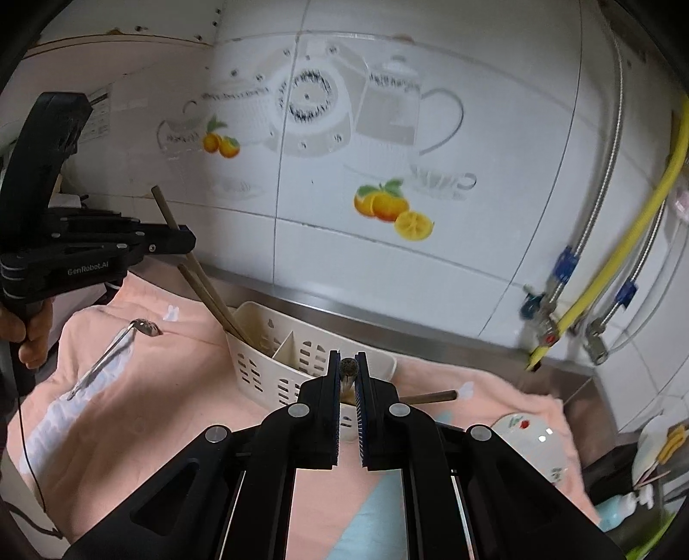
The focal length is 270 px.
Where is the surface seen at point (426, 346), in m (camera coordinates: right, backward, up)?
(0.122, -0.375, -0.079)

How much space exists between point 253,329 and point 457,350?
294 millimetres

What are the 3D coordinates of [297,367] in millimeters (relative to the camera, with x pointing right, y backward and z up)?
(-63, -347, -101)

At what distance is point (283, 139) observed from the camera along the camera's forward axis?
27.2 cm

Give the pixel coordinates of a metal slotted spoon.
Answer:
(112,348)

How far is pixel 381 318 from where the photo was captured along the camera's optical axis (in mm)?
382

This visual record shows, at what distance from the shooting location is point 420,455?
0.182 feet

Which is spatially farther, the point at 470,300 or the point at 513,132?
the point at 470,300

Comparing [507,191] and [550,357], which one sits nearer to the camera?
[507,191]

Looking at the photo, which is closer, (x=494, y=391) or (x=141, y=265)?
(x=494, y=391)

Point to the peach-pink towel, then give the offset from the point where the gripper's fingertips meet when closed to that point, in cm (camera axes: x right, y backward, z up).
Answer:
(142, 421), offset (-29.6, -14.2, -15.2)

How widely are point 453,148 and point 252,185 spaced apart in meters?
0.25

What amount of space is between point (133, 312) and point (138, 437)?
0.25m

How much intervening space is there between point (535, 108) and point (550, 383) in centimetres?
44.5

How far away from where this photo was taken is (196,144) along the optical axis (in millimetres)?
290

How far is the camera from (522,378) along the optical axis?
0.36 metres

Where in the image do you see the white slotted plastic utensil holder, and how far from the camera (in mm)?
[301, 357], 336 mm

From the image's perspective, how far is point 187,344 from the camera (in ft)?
1.30

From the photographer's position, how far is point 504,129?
0.682 ft

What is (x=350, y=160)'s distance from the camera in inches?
10.80
